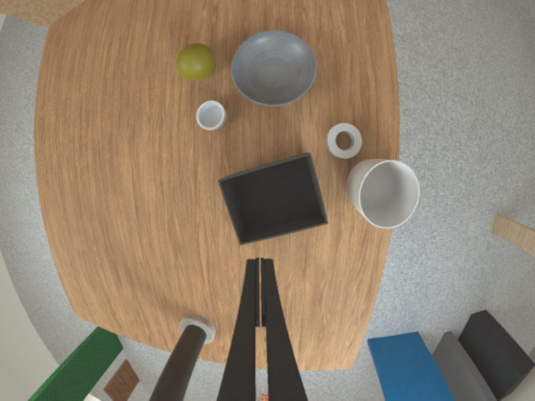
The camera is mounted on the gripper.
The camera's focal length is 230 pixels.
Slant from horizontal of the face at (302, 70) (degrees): 30 degrees
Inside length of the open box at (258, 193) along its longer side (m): 0.131 meters
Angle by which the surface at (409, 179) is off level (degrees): 89 degrees
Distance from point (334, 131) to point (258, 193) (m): 0.166 meters
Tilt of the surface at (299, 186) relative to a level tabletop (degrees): 0 degrees
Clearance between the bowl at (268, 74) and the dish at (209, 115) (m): 0.039 meters
